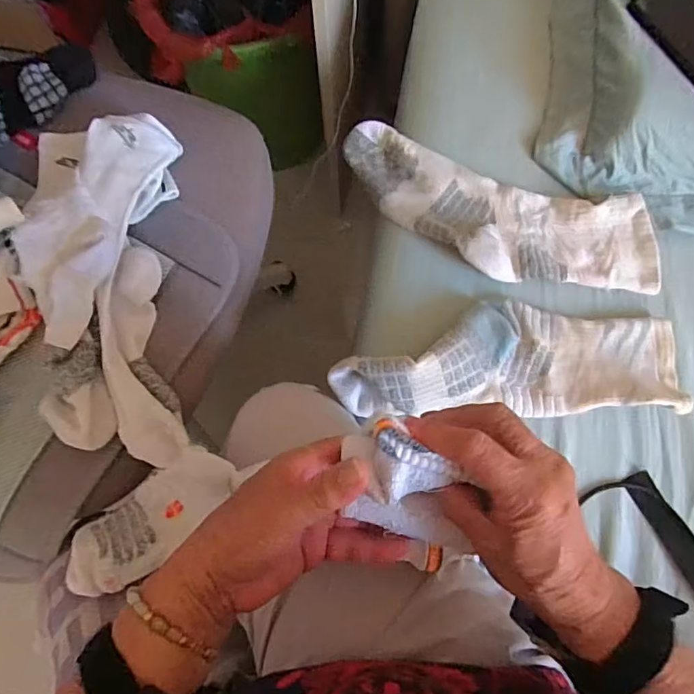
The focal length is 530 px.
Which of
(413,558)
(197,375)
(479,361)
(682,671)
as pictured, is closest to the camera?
(682,671)

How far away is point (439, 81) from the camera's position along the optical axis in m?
0.649

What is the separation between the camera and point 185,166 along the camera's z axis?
58.5 cm

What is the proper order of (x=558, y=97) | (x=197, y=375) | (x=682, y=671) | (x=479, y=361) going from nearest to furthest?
(x=682, y=671)
(x=479, y=361)
(x=197, y=375)
(x=558, y=97)

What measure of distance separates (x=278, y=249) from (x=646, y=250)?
0.663 metres

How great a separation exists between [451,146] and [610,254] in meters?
0.218

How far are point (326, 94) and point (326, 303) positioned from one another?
0.411 m

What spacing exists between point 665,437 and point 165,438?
0.477 meters

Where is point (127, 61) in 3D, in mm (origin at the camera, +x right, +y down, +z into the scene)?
(-562, -731, 1362)

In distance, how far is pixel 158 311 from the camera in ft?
1.744

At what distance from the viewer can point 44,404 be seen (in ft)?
1.572

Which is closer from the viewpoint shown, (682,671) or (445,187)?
(682,671)

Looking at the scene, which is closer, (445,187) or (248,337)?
(445,187)

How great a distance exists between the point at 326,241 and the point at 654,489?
29.77 inches

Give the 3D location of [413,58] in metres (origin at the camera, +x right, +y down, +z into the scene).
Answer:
(0.087, -0.377, 0.687)

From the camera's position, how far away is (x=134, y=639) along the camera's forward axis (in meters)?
0.272

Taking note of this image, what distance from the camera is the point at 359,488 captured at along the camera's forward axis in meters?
0.270

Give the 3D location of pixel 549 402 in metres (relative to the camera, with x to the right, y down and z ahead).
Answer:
(0.192, 0.053, 0.496)

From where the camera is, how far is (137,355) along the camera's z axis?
50.9 cm

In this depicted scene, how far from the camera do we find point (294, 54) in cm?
88.8

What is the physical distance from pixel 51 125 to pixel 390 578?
617 mm

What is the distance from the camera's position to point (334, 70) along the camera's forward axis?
2.558 feet

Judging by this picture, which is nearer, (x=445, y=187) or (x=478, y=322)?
(x=478, y=322)
